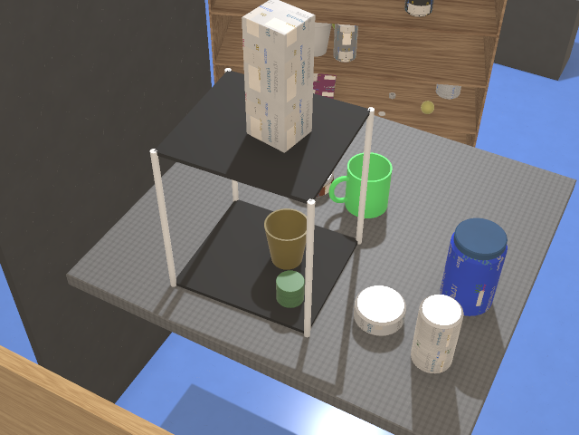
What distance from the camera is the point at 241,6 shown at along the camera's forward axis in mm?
2178

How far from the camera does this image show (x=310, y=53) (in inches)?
43.19

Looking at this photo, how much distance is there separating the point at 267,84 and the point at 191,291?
432 mm

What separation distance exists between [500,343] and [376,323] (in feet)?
0.68

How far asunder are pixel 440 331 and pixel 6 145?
30.88 inches

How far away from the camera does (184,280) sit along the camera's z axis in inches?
54.16

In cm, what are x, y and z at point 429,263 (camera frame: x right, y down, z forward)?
(25.0, 8.2, 141.6)

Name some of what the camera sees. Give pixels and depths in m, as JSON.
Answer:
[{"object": "box", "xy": [279, 72], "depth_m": 1.073}, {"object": "can", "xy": [436, 333], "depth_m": 1.175}]

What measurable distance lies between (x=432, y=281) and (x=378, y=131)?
42.1 cm

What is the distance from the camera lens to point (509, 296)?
1361mm

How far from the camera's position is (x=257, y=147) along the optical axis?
46.23 inches

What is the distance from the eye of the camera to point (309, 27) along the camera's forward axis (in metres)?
1.07

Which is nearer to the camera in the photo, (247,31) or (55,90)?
(247,31)

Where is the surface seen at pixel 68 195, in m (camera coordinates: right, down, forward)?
(-0.435, -0.044, 1.559)

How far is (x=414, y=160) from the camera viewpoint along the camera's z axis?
1.61m

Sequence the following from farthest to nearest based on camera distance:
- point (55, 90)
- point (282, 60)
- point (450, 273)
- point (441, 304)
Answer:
point (55, 90)
point (450, 273)
point (441, 304)
point (282, 60)

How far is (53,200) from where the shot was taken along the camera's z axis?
1.52 meters

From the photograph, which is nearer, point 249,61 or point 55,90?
point 249,61
